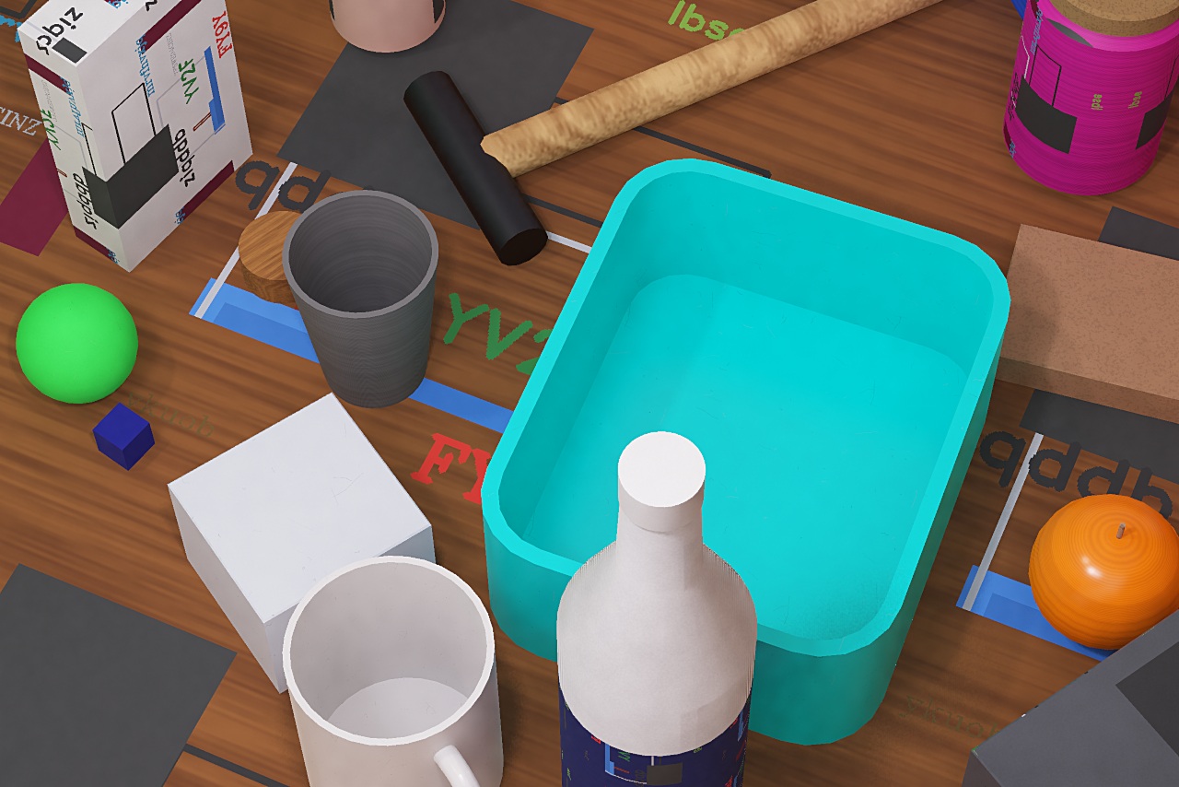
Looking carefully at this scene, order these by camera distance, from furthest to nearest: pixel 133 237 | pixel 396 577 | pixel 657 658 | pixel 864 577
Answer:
pixel 133 237, pixel 864 577, pixel 396 577, pixel 657 658

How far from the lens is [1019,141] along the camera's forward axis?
53.62 inches

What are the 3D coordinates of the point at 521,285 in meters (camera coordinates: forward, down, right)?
(1.345, -0.053, -0.033)

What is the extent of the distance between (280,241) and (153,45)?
0.13 m

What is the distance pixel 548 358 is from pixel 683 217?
12.6 cm

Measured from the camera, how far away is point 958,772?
3.954ft

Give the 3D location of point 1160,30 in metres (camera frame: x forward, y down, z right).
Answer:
(1.271, -0.168, 0.265)

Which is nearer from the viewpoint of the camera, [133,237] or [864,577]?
[864,577]

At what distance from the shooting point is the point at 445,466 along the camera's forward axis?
50.80 inches

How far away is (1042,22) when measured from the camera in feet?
4.22

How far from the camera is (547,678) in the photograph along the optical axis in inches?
48.46

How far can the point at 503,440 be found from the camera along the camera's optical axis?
1196mm

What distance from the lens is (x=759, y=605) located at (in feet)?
4.09

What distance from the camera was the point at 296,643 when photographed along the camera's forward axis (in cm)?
112.9

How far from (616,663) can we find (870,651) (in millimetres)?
179

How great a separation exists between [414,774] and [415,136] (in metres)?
0.40

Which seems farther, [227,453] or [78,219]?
[78,219]
